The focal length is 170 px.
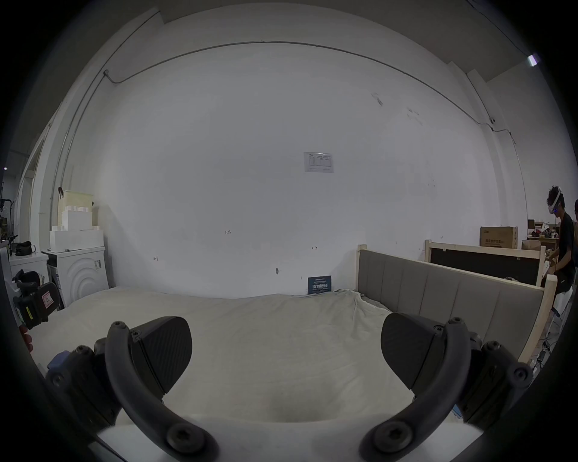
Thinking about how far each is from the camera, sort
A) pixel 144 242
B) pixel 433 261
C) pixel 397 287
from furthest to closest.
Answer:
pixel 433 261, pixel 144 242, pixel 397 287

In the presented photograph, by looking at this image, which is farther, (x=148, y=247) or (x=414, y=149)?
(x=414, y=149)

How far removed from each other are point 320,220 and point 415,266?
73.2cm

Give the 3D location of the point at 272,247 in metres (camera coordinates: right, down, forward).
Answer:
(-0.115, 0.108, 1.175)

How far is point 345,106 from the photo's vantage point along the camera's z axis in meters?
1.23

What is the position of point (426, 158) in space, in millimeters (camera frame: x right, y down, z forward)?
(1452, -767, 1316)

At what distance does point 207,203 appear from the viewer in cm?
112.7

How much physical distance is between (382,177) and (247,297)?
4.650 ft

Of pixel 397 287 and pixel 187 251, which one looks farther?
pixel 187 251

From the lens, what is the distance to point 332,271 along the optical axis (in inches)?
47.93

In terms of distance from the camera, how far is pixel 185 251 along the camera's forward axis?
1.11 meters

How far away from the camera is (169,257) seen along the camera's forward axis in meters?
1.10

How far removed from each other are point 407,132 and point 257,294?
6.783 ft

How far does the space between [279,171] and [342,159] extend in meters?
0.51

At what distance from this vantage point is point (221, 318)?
77.7 cm

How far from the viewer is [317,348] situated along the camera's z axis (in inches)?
21.59

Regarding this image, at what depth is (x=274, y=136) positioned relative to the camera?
1169 mm

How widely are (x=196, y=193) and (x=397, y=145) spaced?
179.4 cm

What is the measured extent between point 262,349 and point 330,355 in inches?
9.97

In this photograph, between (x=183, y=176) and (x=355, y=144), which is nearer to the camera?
(x=183, y=176)

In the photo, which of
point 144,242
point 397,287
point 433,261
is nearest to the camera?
point 397,287

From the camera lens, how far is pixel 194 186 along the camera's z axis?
1.11m

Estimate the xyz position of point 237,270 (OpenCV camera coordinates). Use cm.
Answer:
(-36.5, 27.3, 114.9)
